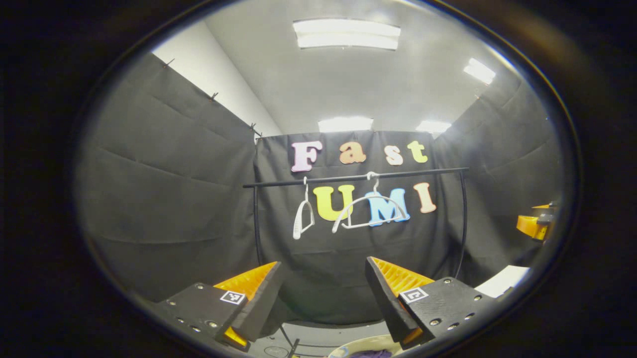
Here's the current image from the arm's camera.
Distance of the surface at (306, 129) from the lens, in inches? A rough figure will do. Around 139in.
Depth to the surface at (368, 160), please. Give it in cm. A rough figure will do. Around 141cm.
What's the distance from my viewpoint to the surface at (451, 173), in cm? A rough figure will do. Around 106cm.
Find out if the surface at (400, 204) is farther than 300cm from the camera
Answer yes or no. No.
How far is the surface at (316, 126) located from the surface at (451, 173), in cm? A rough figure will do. Around 300cm.
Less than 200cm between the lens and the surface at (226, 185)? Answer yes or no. Yes.
